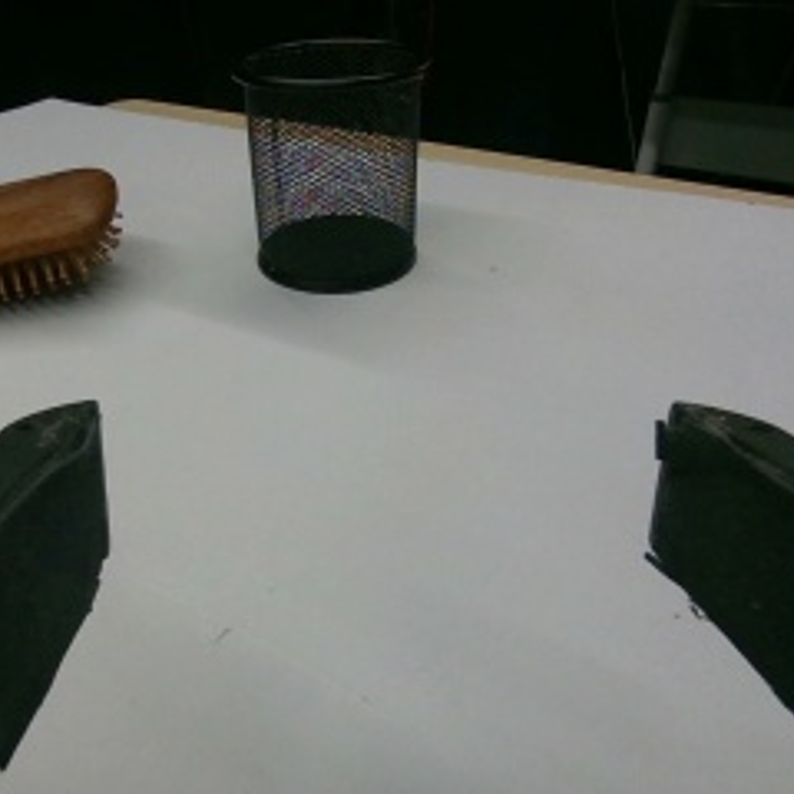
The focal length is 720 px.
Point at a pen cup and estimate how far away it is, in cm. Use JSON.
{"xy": [335, 87], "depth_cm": 28.8}
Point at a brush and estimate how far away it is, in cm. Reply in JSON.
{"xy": [4, 243], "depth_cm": 31.8}
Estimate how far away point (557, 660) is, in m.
0.185
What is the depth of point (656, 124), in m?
1.493
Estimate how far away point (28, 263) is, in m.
0.333
